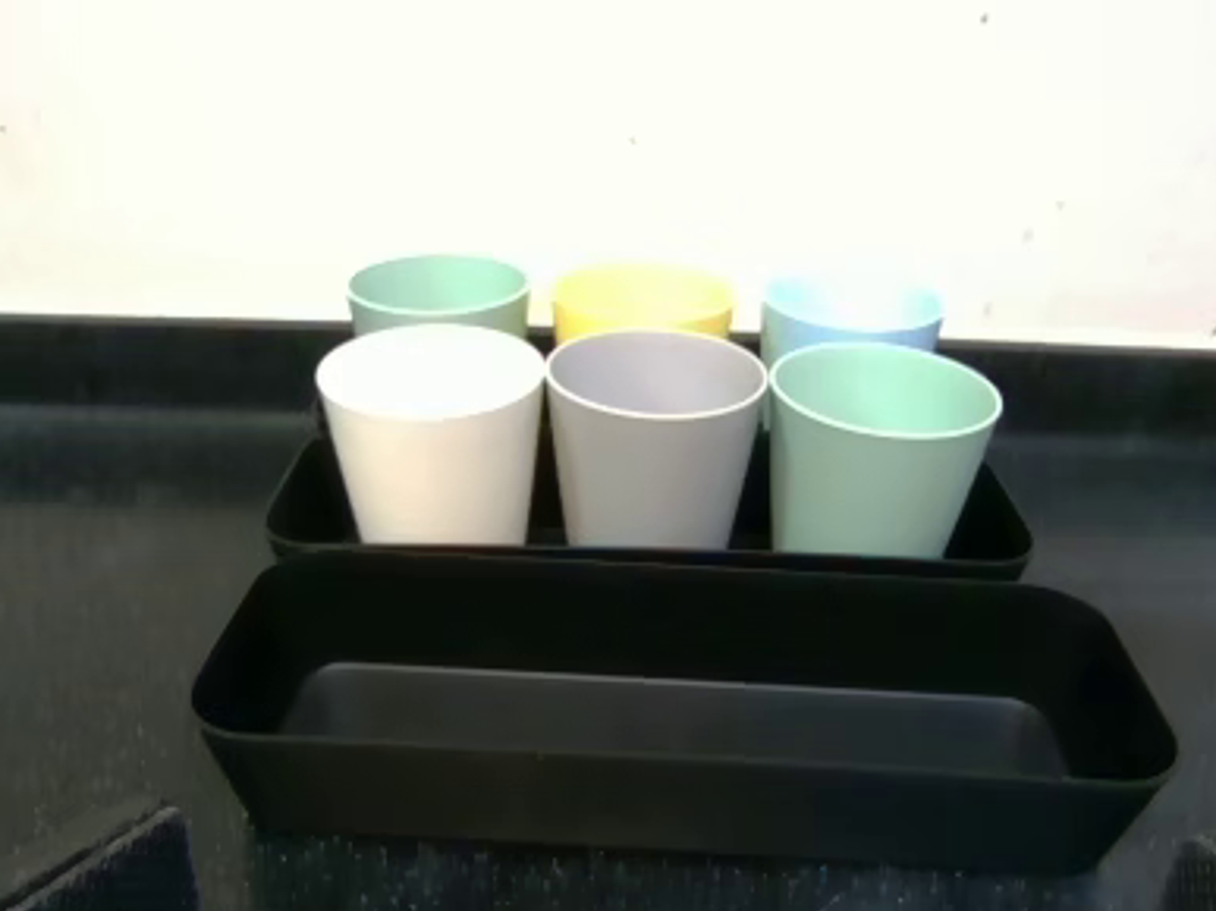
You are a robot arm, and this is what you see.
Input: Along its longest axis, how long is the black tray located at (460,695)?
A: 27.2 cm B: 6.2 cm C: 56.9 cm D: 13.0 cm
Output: A
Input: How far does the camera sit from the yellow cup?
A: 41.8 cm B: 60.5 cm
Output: A
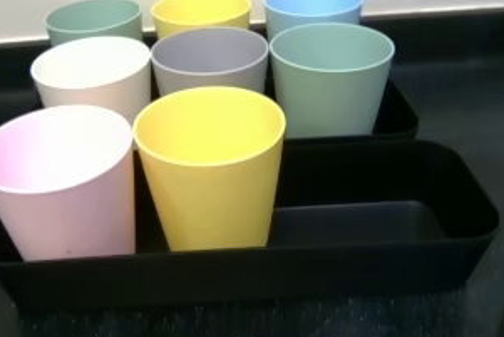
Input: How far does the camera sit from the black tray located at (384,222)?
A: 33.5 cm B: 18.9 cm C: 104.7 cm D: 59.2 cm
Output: A
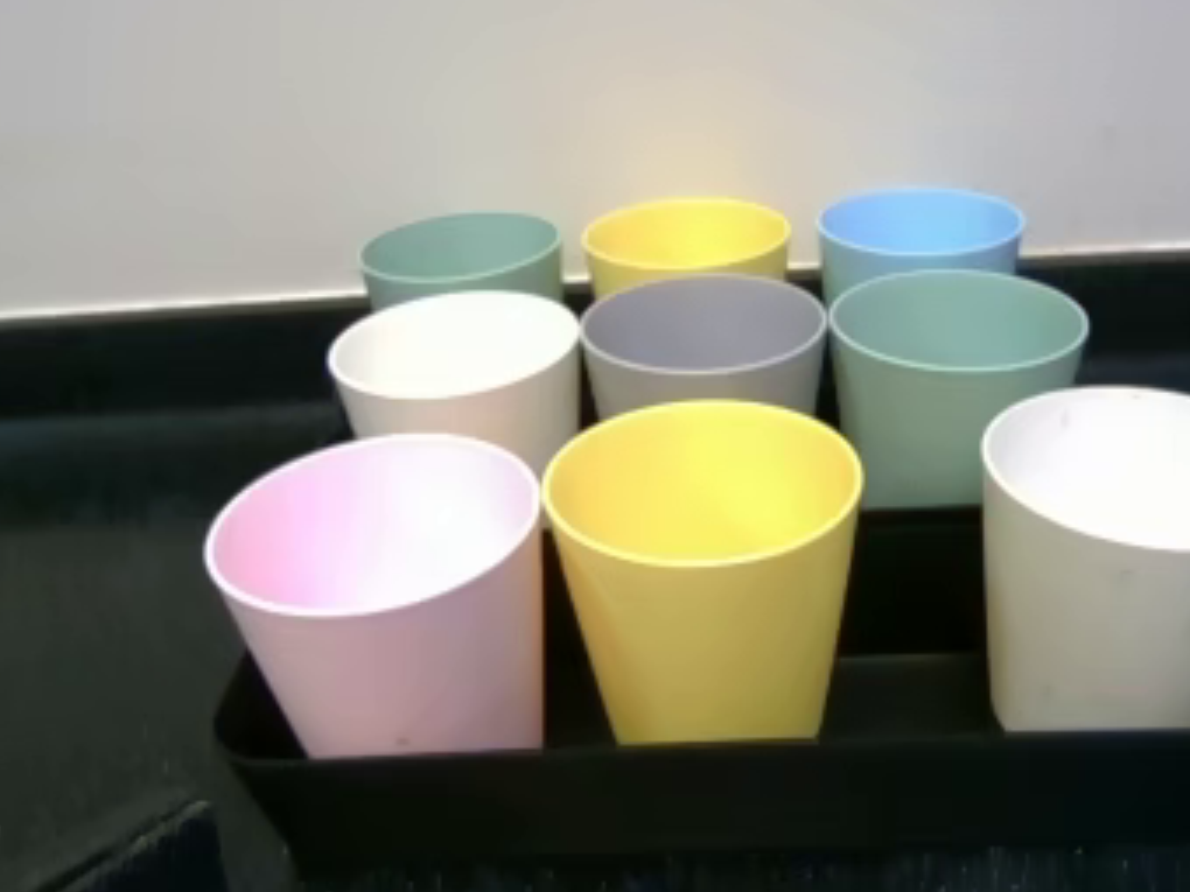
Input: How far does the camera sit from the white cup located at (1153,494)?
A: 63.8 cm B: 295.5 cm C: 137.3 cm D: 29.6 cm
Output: D
